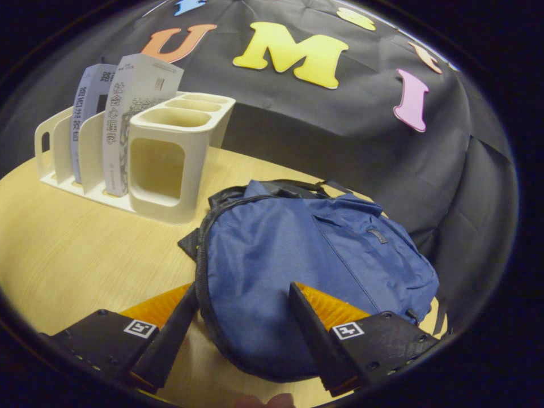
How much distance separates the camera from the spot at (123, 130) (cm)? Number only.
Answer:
17.2
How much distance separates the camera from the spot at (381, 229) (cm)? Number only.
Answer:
34.3
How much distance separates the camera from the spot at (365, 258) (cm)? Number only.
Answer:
21.7
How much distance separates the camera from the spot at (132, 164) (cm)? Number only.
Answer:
18.3
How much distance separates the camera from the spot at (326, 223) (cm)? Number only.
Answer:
27.9
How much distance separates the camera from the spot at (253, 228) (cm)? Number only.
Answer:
22.1
